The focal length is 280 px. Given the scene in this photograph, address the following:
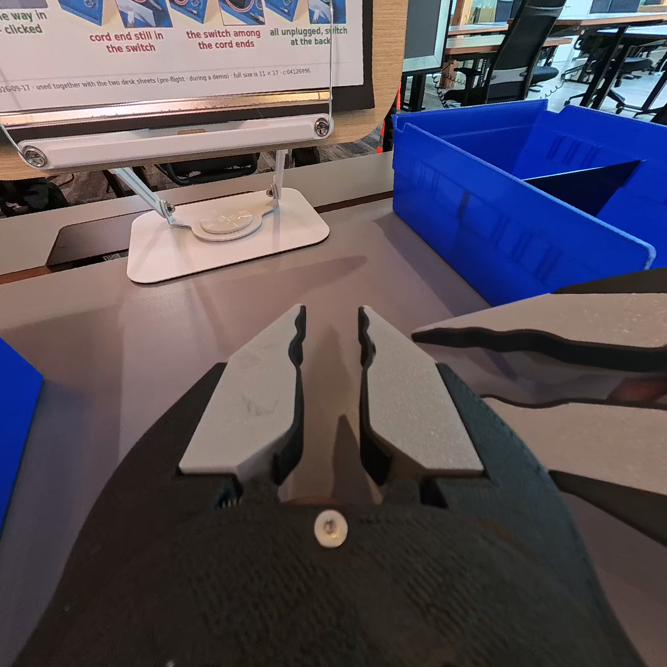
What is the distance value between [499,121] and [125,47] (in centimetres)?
38.2

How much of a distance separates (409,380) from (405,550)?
47 millimetres

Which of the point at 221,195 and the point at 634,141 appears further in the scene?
the point at 221,195

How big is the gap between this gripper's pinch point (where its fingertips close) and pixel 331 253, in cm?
17.7

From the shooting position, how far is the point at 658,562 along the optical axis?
0.446 feet

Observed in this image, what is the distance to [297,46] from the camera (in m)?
0.195

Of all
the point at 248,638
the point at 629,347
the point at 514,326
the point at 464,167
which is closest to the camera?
the point at 248,638

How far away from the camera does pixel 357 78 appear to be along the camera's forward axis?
216 millimetres

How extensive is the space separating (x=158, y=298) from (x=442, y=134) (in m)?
0.364

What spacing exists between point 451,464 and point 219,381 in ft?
0.222

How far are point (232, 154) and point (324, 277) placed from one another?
128 millimetres

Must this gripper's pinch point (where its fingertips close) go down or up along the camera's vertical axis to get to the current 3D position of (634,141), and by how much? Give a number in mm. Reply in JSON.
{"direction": "up", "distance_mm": 177}

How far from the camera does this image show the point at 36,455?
17.4 centimetres

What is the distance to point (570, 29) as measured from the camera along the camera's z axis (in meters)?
2.360

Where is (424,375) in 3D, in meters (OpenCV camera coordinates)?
(0.029, 0.013, 0.089)

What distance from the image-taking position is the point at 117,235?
351 millimetres

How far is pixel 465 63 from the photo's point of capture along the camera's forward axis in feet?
10.035

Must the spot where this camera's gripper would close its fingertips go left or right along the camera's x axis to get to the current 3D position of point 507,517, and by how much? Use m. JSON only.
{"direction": "right", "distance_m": 0.034}

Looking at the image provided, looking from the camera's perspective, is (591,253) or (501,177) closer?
(591,253)

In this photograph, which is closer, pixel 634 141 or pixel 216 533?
pixel 216 533

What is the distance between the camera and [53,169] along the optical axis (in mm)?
191

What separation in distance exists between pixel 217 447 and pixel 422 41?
2.834ft

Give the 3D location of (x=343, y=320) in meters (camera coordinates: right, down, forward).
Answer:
(0.009, -0.012, 0.247)

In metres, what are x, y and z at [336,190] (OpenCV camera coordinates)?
(0.004, -0.217, 0.424)

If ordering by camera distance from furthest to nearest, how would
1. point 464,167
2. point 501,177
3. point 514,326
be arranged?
1. point 464,167
2. point 501,177
3. point 514,326

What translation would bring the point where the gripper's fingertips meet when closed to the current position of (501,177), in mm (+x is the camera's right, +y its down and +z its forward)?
(119, -96, 46)

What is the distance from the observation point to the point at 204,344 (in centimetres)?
23.2
